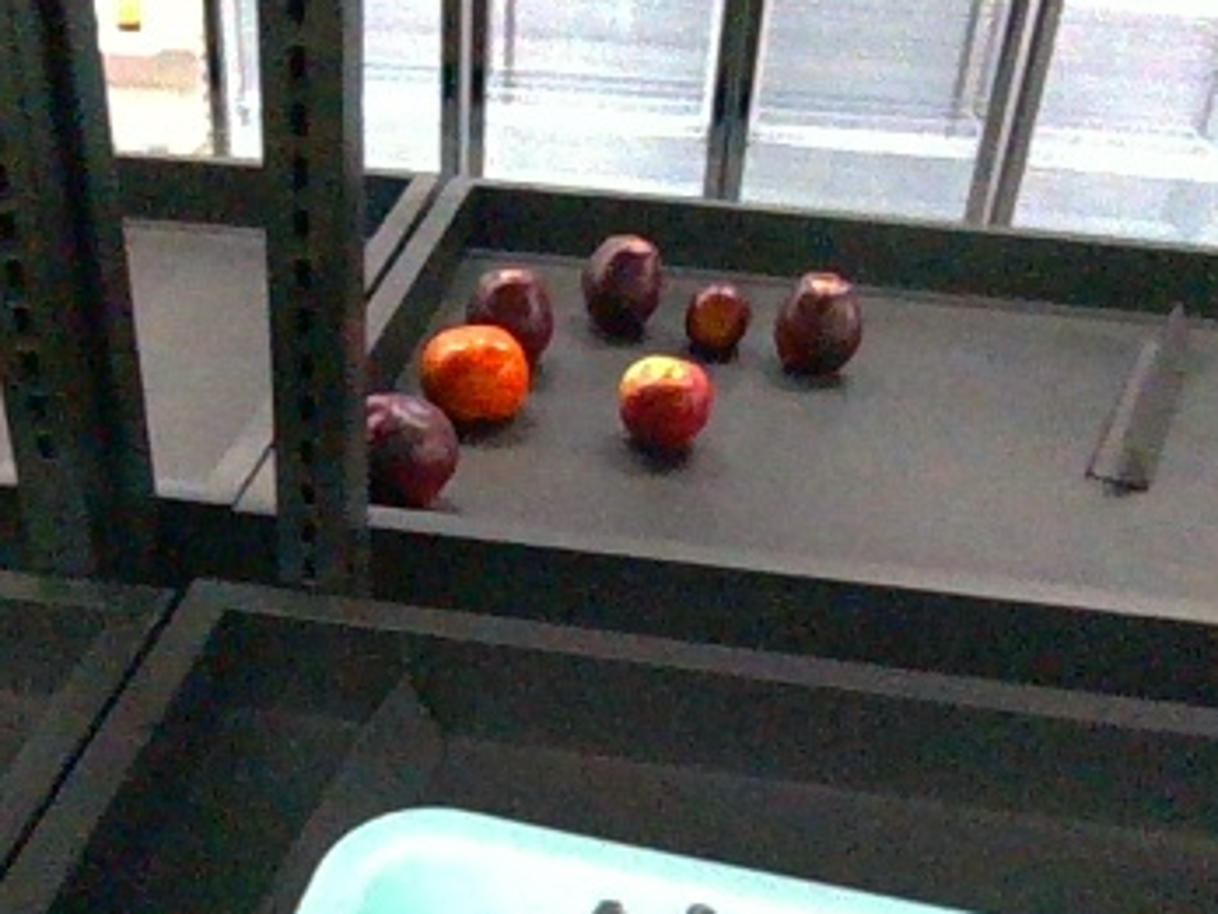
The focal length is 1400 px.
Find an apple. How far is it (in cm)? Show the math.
Position in the image: (659, 393)
Edges: (666, 358), (666, 453)
Size in pixels = 453 - 358 = 95 px
Real size: about 7.6 cm
Depth = focal length * real size / size in pixels = 1400 * 7.6 / 95 = 112.0 cm
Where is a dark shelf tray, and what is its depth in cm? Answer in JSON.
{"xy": [257, 733], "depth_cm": 79.3}
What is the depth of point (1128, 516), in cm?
107.2
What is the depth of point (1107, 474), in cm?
112.2
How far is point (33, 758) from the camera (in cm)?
68.3
